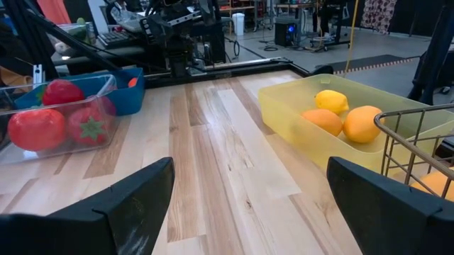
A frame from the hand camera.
1. Compute the lateral displacement of the red tomato near (37, 132) from the center of the fingertips. No need to be exact. Answer in a sentence.
Lining my fingers up with the red tomato near (37, 132) takes a sideways move of 34 centimeters left.
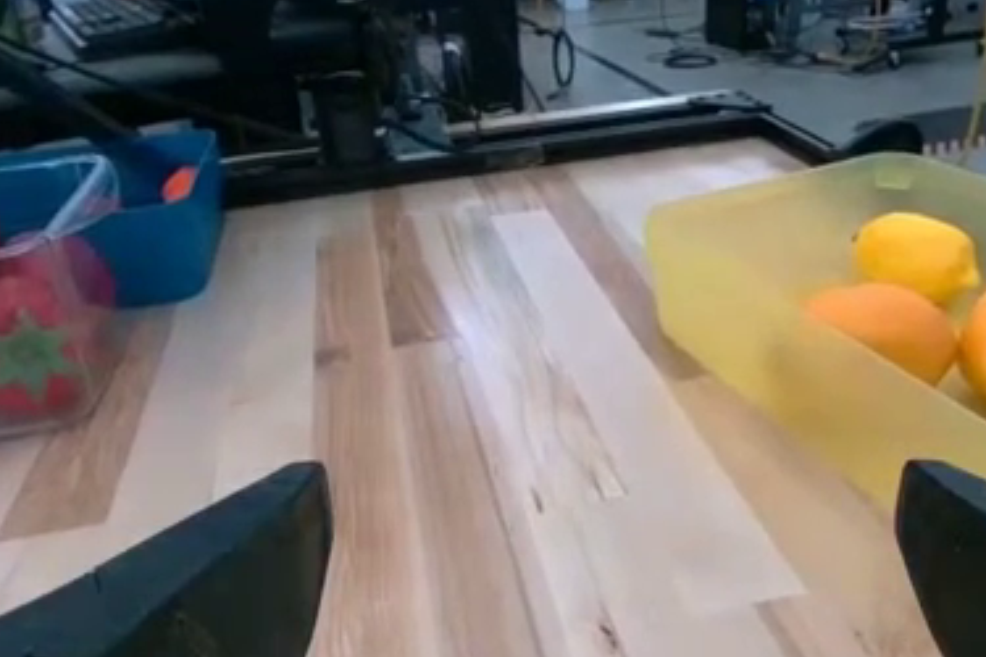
2. Compute the lateral displacement of the green calyx near (27, 353) from the center of the fingertips. No need to be exact. Answer in a sentence.
Lining my fingers up with the green calyx near (27, 353) takes a sideways move of 26 centimeters left.
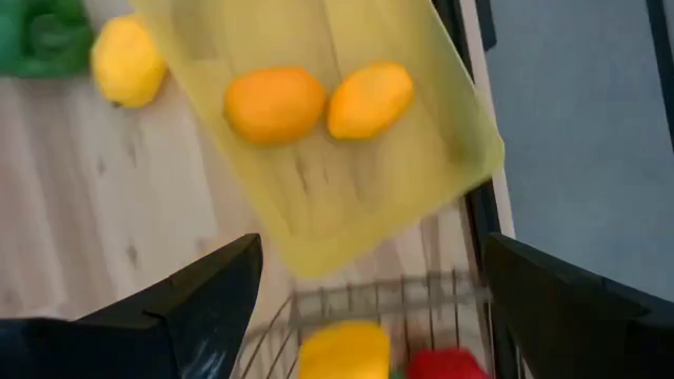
3. Compute the lateral displacement of the yellow lemon near (127, 61) from the center of the fingertips. No need to be exact. Answer in a sentence.
Lining my fingers up with the yellow lemon near (127, 61) takes a sideways move of 16 centimeters left.
